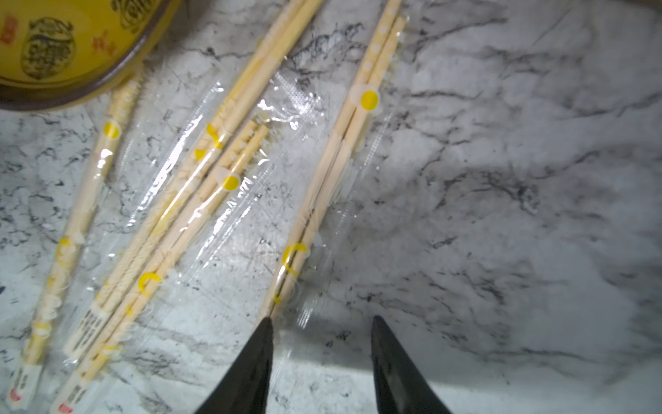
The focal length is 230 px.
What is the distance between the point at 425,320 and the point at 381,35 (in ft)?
0.335

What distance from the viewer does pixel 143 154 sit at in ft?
0.318

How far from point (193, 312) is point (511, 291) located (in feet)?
0.447

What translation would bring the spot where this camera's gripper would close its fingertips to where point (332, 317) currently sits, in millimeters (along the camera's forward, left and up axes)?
(6, -4, 3)

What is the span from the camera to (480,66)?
0.252 ft

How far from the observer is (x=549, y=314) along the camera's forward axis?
8.9cm

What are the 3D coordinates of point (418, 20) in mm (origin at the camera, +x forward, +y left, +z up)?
(77, -32, 56)

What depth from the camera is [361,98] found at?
0.272 feet

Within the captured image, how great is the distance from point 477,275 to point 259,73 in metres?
0.108

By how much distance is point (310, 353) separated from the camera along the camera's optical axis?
0.347ft

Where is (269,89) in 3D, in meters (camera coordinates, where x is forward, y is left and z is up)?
(0.086, 0.020, 0.038)

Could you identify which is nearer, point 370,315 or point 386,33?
point 386,33

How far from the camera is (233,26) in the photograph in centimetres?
8.4

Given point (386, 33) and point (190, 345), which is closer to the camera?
point (386, 33)

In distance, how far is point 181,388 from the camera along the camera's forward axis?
0.392 ft

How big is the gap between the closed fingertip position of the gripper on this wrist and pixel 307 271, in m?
0.024

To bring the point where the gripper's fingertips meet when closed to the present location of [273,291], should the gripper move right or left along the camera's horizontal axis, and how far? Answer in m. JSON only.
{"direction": "left", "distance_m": 0.022}

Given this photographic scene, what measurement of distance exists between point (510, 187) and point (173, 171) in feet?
0.428

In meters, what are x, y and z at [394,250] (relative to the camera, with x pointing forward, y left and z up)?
(0.092, -0.028, -0.018)

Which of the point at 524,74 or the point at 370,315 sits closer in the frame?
the point at 524,74

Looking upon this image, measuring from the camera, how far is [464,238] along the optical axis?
0.287 feet

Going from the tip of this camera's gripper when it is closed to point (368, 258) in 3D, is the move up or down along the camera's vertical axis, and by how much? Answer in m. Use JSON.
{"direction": "up", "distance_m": 0.029}

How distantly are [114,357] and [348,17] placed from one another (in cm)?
18.5

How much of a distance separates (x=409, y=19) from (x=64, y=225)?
171 millimetres

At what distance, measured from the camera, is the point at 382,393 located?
82 millimetres
